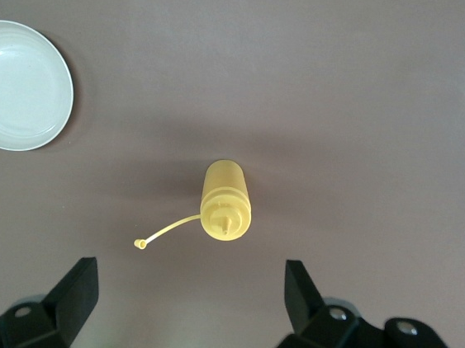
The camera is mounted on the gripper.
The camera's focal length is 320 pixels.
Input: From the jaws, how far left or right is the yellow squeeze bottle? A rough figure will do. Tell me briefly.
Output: Roughly 1 inch right for the yellow squeeze bottle.
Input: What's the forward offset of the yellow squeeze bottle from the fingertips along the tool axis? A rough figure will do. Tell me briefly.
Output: Close to 8 inches.
